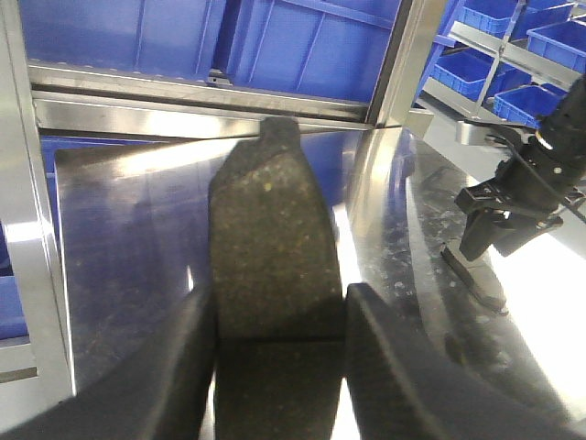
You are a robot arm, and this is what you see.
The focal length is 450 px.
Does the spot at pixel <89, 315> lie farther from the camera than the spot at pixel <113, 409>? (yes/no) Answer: Yes
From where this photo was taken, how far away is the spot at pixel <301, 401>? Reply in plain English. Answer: It's about 118 millimeters away.
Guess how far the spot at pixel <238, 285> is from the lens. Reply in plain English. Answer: Around 109 millimeters.
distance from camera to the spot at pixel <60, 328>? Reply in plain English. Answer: Depth: 747 millimeters.
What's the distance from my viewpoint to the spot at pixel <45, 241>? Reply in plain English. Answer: Depth: 668 millimeters.
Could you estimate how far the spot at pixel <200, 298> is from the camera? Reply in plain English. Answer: 105 millimeters from the camera.
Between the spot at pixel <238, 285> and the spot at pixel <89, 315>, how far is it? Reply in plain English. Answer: 347 millimeters
